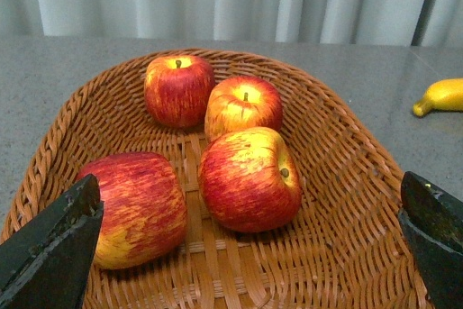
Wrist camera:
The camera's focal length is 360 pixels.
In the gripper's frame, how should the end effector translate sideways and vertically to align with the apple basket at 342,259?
7.5 centimetres to the right, 13.2 centimetres down.
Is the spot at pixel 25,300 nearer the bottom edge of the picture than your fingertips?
Yes.
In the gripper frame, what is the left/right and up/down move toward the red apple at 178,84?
3.7 centimetres to the left, 7.5 centimetres down.
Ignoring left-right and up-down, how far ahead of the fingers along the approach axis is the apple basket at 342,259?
7.1 centimetres.
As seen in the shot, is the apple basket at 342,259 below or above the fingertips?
Below.
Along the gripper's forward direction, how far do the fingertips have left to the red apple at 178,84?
20.5 centimetres.
